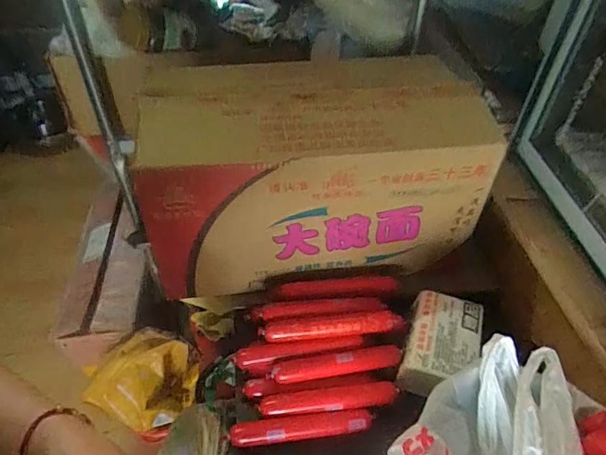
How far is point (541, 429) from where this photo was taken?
16.47 inches

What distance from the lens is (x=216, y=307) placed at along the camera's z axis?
0.941 m

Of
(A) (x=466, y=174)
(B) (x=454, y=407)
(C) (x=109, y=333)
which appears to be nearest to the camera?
(B) (x=454, y=407)

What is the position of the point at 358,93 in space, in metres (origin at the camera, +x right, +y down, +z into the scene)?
(0.069, -0.167, 0.565)

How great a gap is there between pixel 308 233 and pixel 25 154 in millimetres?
1988

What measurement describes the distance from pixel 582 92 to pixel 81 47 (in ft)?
2.947

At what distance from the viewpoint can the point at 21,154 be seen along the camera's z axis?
207.5 centimetres

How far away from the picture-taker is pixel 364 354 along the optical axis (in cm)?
57.7

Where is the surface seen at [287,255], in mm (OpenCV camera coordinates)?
(-22, 38, 625)

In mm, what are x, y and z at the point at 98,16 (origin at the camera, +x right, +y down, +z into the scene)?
(-440, -453, 974)

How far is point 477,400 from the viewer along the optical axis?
0.456 metres

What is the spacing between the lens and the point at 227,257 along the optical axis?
610mm

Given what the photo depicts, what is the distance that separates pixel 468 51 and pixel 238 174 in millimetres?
553

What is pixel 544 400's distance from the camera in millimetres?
444

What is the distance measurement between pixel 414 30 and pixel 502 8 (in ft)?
0.497

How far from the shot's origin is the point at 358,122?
542 mm

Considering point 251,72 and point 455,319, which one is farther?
point 251,72

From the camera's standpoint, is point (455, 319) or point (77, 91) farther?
point (77, 91)

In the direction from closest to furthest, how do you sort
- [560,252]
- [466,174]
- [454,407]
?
[454,407] → [466,174] → [560,252]

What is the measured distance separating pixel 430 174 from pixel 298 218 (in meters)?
0.169

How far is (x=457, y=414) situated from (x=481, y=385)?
0.038 m

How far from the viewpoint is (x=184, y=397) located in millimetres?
1079

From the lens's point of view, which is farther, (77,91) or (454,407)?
(77,91)
